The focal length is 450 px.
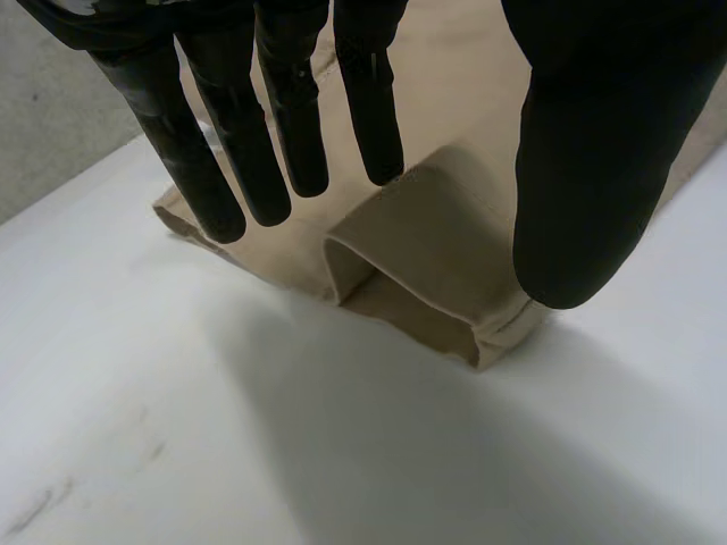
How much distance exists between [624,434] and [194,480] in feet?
0.414

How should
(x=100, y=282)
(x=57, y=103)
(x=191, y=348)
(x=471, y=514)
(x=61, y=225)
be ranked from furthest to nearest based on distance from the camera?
(x=57, y=103), (x=61, y=225), (x=100, y=282), (x=191, y=348), (x=471, y=514)

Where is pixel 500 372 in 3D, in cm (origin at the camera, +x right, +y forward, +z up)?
(4.0, 13.1, -2.9)

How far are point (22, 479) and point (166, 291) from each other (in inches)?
4.06

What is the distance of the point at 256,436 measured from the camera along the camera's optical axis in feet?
0.476

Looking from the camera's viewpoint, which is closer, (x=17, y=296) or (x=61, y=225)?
(x=17, y=296)

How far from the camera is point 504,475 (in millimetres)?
111

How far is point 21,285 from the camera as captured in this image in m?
0.358

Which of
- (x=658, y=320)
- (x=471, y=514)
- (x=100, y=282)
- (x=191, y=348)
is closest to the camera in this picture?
(x=471, y=514)

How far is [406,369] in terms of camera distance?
142 millimetres

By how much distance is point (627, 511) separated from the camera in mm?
101

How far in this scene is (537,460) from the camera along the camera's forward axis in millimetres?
112

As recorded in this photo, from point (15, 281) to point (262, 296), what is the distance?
30.4 centimetres

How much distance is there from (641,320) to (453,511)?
0.254 feet

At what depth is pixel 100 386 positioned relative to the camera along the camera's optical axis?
0.658ft

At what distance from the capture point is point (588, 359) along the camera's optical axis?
4.97 inches

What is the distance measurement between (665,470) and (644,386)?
21mm

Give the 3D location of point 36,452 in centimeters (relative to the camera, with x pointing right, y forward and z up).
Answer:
(-13.6, 18.3, -7.3)

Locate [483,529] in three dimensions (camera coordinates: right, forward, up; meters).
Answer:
(0.027, 0.102, -0.059)

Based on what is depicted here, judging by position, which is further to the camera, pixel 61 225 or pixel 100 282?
pixel 61 225

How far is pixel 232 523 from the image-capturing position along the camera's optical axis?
126mm

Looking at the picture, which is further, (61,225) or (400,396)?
(61,225)

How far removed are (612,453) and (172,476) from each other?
13.2 cm
